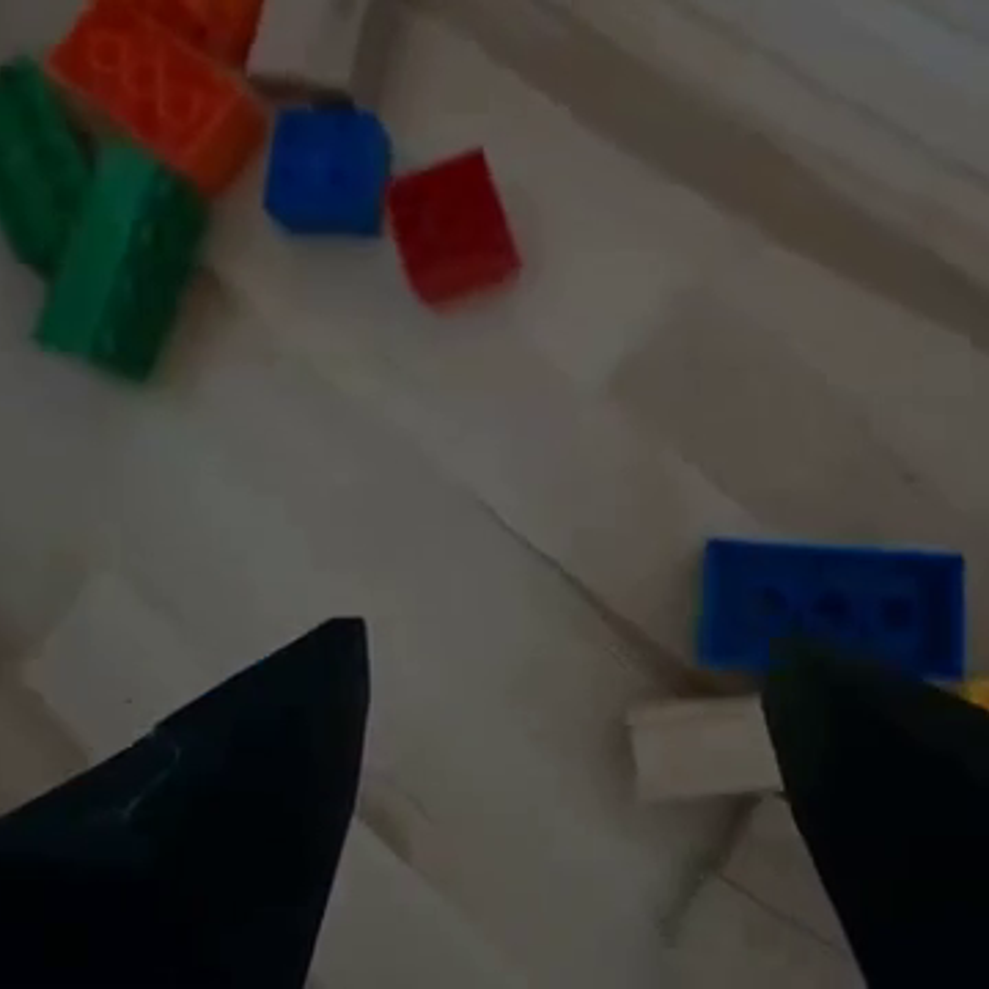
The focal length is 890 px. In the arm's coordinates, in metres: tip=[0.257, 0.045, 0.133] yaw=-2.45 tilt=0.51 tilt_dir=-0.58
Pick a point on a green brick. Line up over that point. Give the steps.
Green brick: pixel (127, 265)
Going straight down, the gripper lands at: (615, 629)
Error right in the picture ≈ -0.138 m
Error up in the picture ≈ 0.104 m
Picture right, in the arm's axes = (cos(yaw), sin(yaw)) = (cos(-2.45), sin(-2.45)) = (-0.770, -0.638)
Picture up, in the arm's axes = (-sin(yaw), cos(yaw)) = (0.638, -0.770)
Move = error right · picture right + error up · picture up = -0.138 · (-0.770, -0.638) + 0.104 · (0.638, -0.770) = (0.173, 0.008) m
New position = tip + move = (0.257, 0.045) + (0.173, 0.008) = (0.430, 0.053) m
Distance to move = √(0.173² + 0.008²) = 0.173 m
Lined up before the move (within 0.02 m)? 0.173 ≥ 0.02, so no
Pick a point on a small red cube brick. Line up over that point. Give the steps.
Small red cube brick: pixel (443, 204)
Going straight down, the gripper lands at: (615, 629)
Error right in the picture ≈ -0.046 m
Error up in the picture ≈ 0.121 m
Picture right, in the arm's axes = (cos(yaw), sin(yaw)) = (cos(-2.45), sin(-2.45)) = (-0.770, -0.638)
Picture up, in the arm's axes = (-sin(yaw), cos(yaw)) = (0.638, -0.770)
Move = error right · picture right + error up · picture up = -0.046 · (-0.770, -0.638) + 0.121 · (0.638, -0.770) = (0.113, -0.064) m
New position = tip + move = (0.257, 0.045) + (0.113, -0.064) = (0.370, -0.019) m
Distance to move = √(0.113² + (-0.064)²) = 0.130 m
Lined up before the move (within 0.02 m)? 0.130 ≥ 0.02, so no
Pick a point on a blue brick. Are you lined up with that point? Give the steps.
Blue brick: pixel (872, 603)
Going straight down, the gripper lands at: (615, 629)
Error right in the picture ≈ 0.065 m
Error up in the picture ≈ 0.007 m
Picture right, in the arm's axes = (cos(yaw), sin(yaw)) = (cos(-2.45), sin(-2.45)) = (-0.770, -0.638)
Picture up, in the arm's axes = (-sin(yaw), cos(yaw)) = (0.638, -0.770)
Move = error right · picture right + error up · picture up = 0.065 · (-0.770, -0.638) + 0.007 · (0.638, -0.770) = (-0.046, -0.047) m
New position = tip + move = (0.257, 0.045) + (-0.046, -0.047) = (0.211, -0.002) m
Distance to move = √((-0.046)² + (-0.047)²) = 0.066 m
Lined up (within 0.02 m)? 0.066 ≥ 0.02, so no
